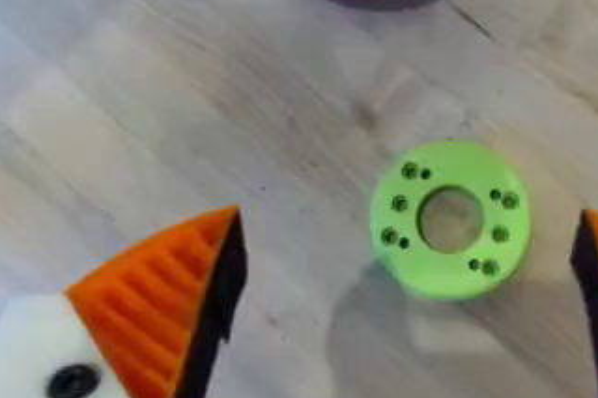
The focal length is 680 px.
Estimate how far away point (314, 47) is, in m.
0.418
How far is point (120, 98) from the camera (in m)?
0.426
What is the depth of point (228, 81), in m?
0.421
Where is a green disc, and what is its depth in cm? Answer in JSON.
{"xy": [449, 275], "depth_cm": 37.3}
